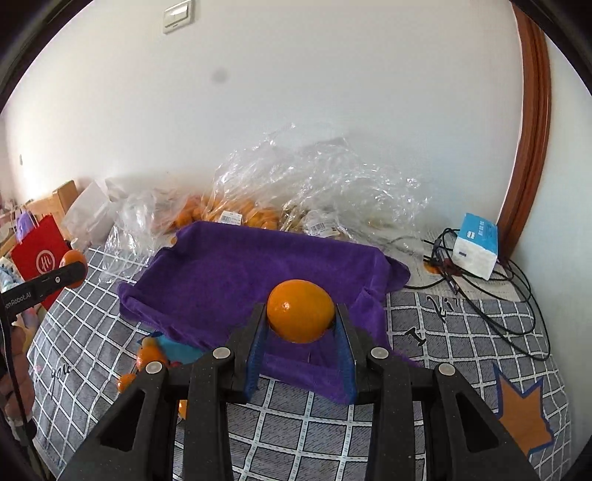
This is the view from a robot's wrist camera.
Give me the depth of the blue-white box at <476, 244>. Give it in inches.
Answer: 12.1 in.
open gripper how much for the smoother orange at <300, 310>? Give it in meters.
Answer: 0.032 m.
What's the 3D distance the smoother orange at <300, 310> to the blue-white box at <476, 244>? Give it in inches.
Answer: 14.4 in.
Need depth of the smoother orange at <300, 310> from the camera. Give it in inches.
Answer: 4.0 in.
